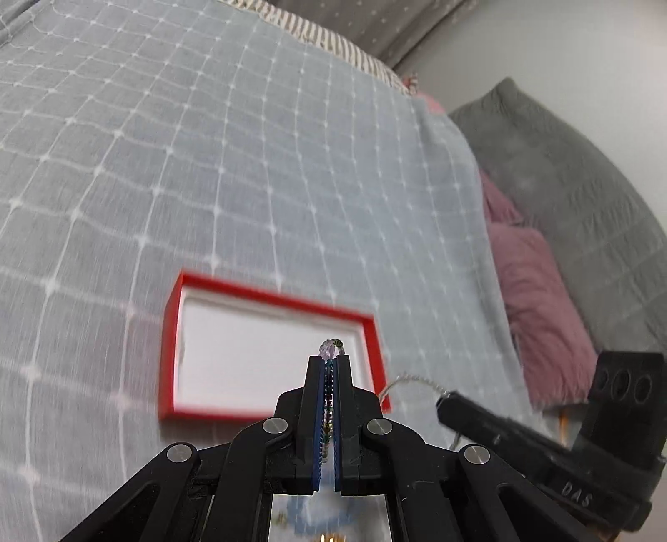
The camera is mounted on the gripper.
What's the distance from my viewpoint to pixel <312, 29>?
603 millimeters
Depth of pixel <473, 360> from the viewer?
453 millimeters
I want to know how far pixel <87, 337> is from the camera.
152 millimeters
Estimate the camera's range to pixel <317, 118>.
562 millimeters
